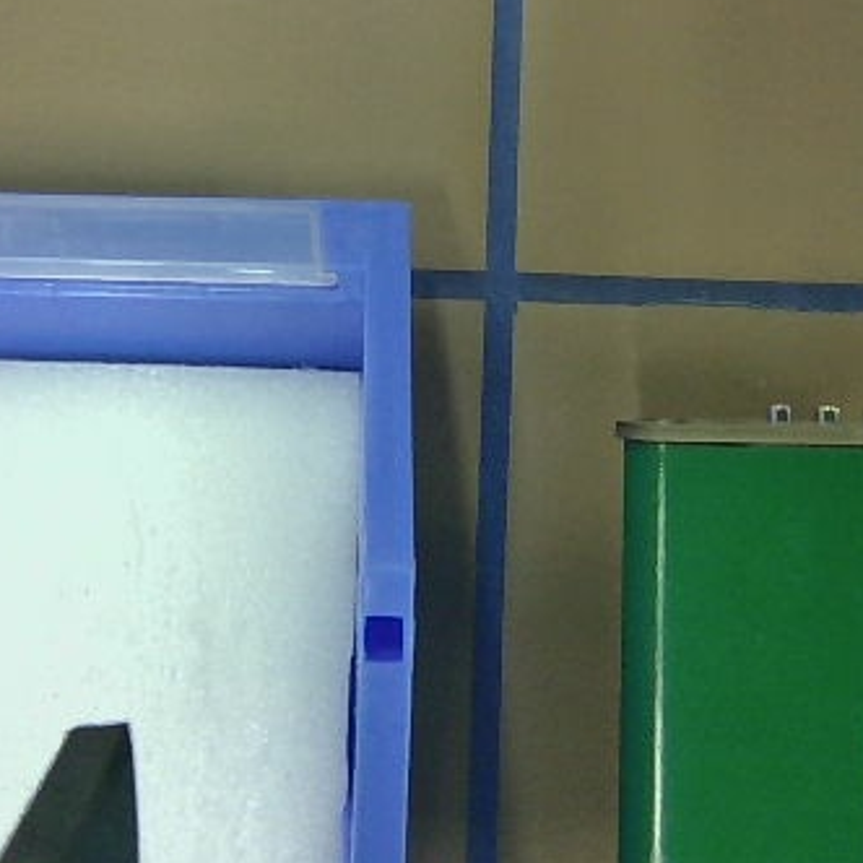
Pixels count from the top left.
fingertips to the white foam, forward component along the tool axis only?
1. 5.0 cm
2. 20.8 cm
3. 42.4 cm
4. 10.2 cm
2. 20.8 cm
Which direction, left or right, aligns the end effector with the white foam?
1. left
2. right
1. left
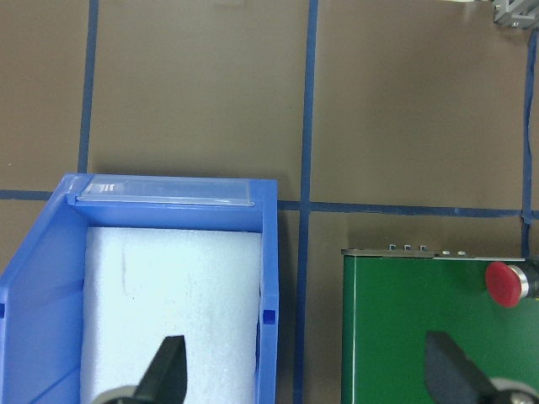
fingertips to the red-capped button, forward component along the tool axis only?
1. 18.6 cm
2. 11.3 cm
1. 18.6 cm
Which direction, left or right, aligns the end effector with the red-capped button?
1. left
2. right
2. right
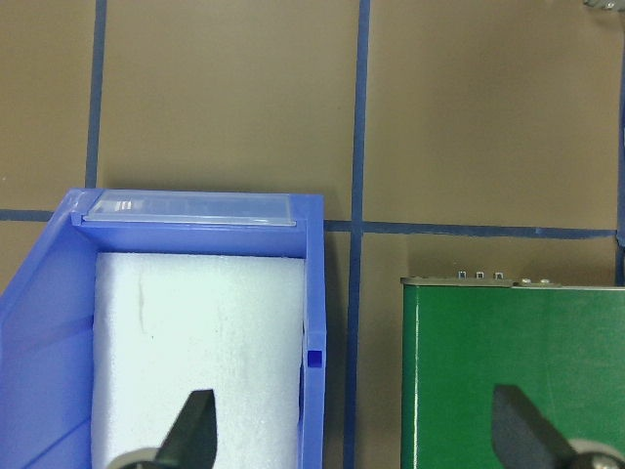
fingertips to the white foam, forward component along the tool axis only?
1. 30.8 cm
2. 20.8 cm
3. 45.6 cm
2. 20.8 cm
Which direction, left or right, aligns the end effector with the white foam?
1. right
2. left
2. left
